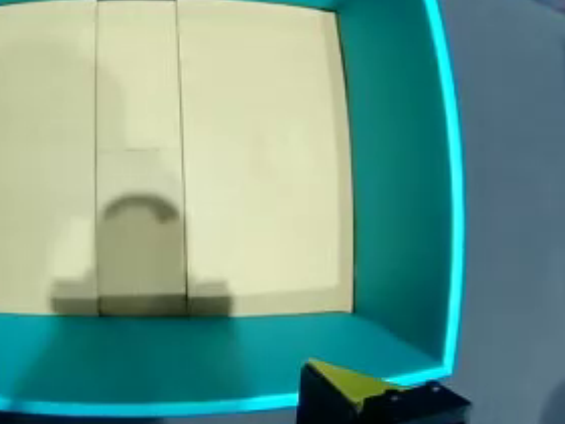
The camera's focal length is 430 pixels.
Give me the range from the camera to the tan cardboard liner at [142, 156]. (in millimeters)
Looks like 312 millimeters.

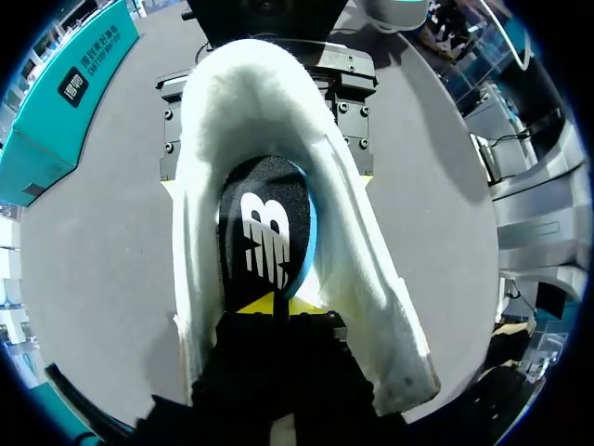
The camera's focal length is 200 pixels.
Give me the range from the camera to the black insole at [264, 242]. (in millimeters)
Looks like 104 millimeters.

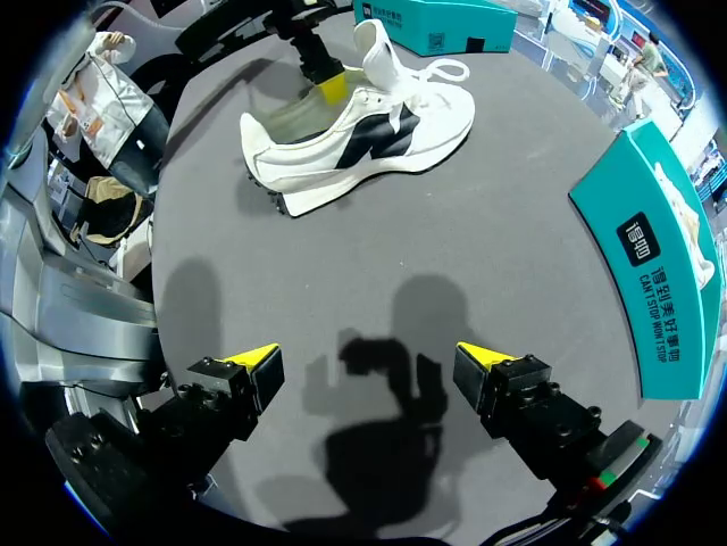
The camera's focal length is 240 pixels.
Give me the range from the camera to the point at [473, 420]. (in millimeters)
Looks like 181 millimeters.

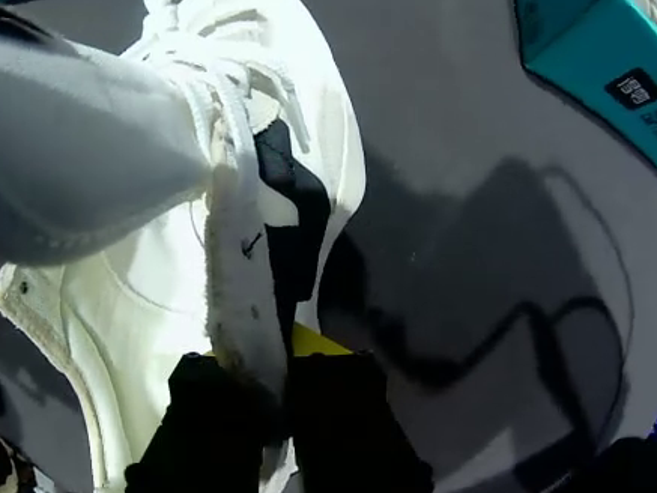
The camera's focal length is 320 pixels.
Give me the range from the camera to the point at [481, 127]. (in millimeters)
Looks like 225 millimeters.

